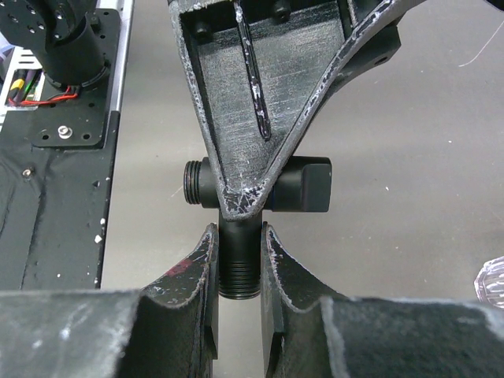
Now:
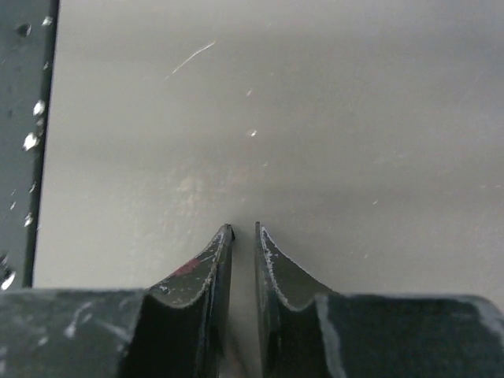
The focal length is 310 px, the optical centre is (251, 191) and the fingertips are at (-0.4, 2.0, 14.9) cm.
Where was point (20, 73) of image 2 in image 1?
[94, 205]
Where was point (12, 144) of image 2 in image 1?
[89, 240]
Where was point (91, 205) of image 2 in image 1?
[130, 269]
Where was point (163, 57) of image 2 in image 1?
[167, 188]
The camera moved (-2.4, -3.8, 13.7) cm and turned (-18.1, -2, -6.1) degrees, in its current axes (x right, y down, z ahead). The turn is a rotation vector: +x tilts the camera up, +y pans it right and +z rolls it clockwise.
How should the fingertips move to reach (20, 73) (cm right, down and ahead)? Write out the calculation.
Match in image 1: (94, 205)
Lens distortion: small
With the camera's turn undone = (94, 205) rotated by (18.1, 2, 6.1) degrees = (105, 89)
Shift in x = 105 - 20 = 85 px
Pixels from centre = 105 - 251 = -146 px
Depth = (focal length × move right - pixels from centre × move ahead) / shift = (310 × (-2.4) - (-146) × 13.7) / 85 = (-744 - (-2000.2)) / 85 = 1256.2 / 85 = 14.8 cm
Right of the camera ≈ -11.2 cm
Down from the camera ≈ -5.7 cm
From the fingertips = (right, down, depth) - fingertips = (-11.2, -5.7, 14.8) - (-0.4, 2.0, 14.9) = (-10.8, -7.7, -0.1) cm
Between the fingers? no
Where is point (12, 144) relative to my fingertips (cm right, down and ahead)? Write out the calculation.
Match in image 1: (89, 240)
Lens distortion: small
With the camera's turn undone = (89, 240) rotated by (18.1, 2, 6.1) degrees = (102, 125)
Shift in x = 102 - 12 = 90 px
Pixels from centre = 102 - 251 = -149 px
Depth = (focal length × move right - pixels from centre × move ahead) / shift = (310 × (-2.4) - (-149) × 13.7) / 90 = (-744 - (-2041.3)) / 90 = 1297.3 / 90 = 14.4 cm
Right of the camera ≈ -11.3 cm
Down from the camera ≈ -2.2 cm
From the fingertips = (right, down, depth) - fingertips = (-11.3, -2.2, 14.4) - (-0.4, 2.0, 14.9) = (-10.9, -4.2, -0.5) cm
Between the fingers? no
